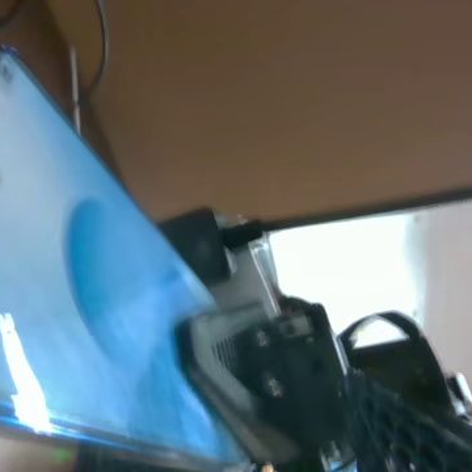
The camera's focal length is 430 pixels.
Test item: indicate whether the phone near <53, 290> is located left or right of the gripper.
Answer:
Left.
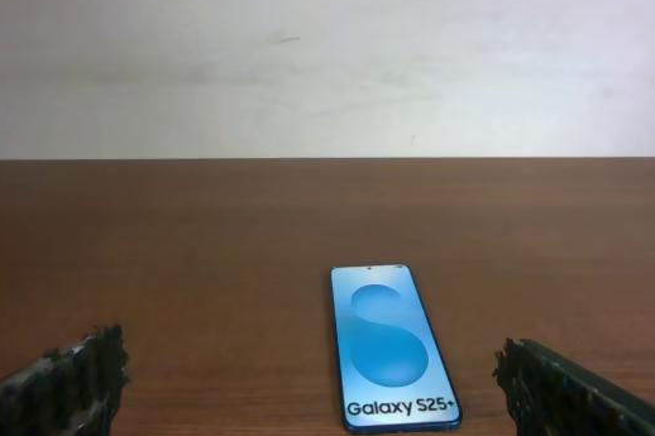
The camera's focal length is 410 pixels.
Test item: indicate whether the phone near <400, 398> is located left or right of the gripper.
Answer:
Right.
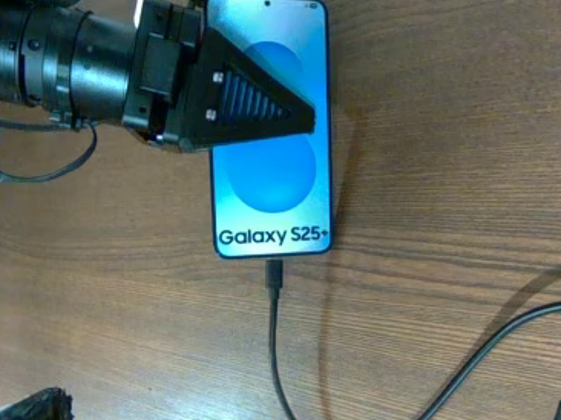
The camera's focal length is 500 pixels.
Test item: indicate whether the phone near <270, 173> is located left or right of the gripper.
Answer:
Left.
